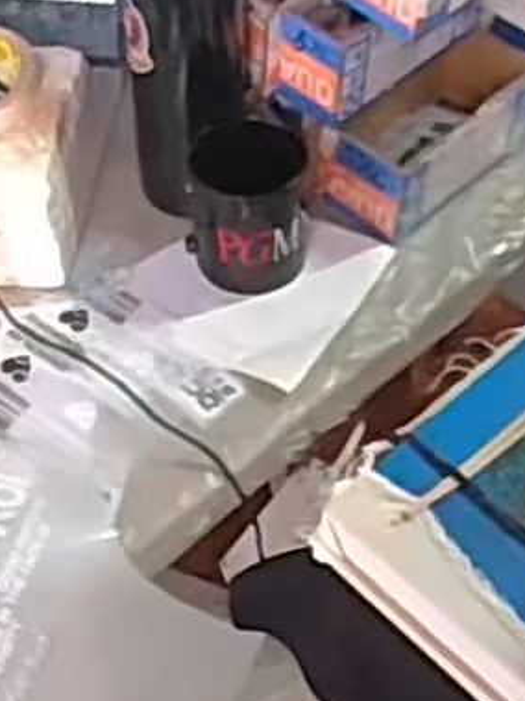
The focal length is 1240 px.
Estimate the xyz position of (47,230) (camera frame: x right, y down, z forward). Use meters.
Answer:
(-0.147, -0.082, 0.836)

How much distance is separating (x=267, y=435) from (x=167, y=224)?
201 millimetres

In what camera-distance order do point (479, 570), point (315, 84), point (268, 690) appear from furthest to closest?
point (315, 84), point (268, 690), point (479, 570)

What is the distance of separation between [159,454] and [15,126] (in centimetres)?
24.1

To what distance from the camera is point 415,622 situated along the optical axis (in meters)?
0.561

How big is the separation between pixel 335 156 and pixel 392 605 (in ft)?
1.359

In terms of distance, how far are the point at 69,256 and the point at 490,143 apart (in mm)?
321

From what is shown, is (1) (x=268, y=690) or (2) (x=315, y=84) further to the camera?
(2) (x=315, y=84)

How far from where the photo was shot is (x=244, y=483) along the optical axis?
0.795 metres

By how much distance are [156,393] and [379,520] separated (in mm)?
295

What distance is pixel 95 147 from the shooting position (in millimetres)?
936

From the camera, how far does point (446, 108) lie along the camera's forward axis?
97.4cm

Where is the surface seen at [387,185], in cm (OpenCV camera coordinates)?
(8.7, -11.5, 87.1)

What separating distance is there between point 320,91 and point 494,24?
0.179 metres

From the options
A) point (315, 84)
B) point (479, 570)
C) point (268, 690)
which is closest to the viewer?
point (479, 570)

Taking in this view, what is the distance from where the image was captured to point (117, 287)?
88.7 cm

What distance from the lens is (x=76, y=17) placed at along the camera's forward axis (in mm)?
866

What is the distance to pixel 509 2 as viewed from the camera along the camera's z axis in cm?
92.4

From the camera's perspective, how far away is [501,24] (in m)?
0.948

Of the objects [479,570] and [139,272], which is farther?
[139,272]

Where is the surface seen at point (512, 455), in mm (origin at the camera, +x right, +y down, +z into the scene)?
(117, 49, 587)

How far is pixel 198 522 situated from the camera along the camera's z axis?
2.567 feet
